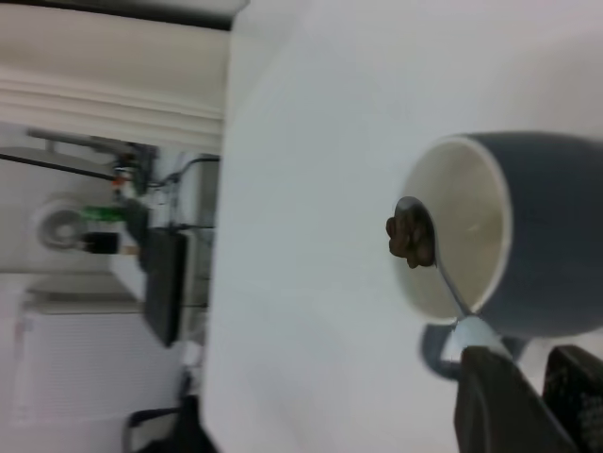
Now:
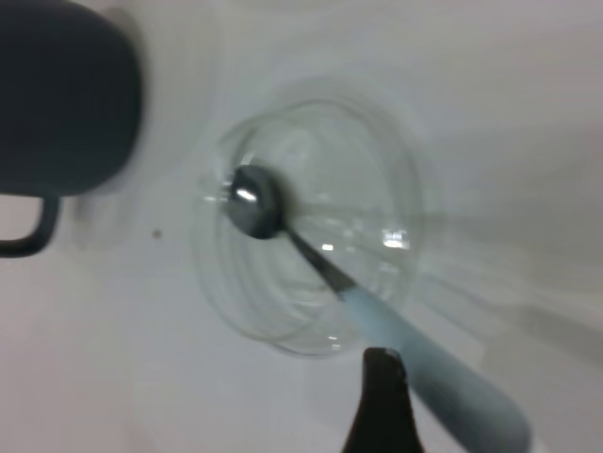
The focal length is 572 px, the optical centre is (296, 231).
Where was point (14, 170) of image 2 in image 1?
[541, 325]
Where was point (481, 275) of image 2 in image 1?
out of view
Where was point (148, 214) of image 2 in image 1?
out of view
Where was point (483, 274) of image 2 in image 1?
out of view
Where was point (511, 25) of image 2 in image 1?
out of view
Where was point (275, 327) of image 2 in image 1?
out of view
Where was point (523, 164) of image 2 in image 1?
out of view
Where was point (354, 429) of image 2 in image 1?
on the gripper
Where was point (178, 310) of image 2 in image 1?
out of view
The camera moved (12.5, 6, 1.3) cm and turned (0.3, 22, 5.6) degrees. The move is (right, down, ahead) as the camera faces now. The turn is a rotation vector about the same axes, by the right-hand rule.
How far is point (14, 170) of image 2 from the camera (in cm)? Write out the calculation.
Match in image 1: (541, 325)
Lens distortion: small
With the camera's turn undone = (541, 325) rotated by (-0.3, -22, -5.6) degrees = (316, 308)
Shift in x = 316 - 14 = 302 px
Pixels from centre = 316 - 296 = 20 px
Depth = (focal length * move right - pixels from centre * move ahead) / shift = (572 * 12.5 - 20 * 1.3) / 302 = (7150 - 26) / 302 = 7124 / 302 = 23.6 cm
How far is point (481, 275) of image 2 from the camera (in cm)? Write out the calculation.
Match in image 1: out of view, so can't triangulate
Estimated depth ~ 15.7 cm
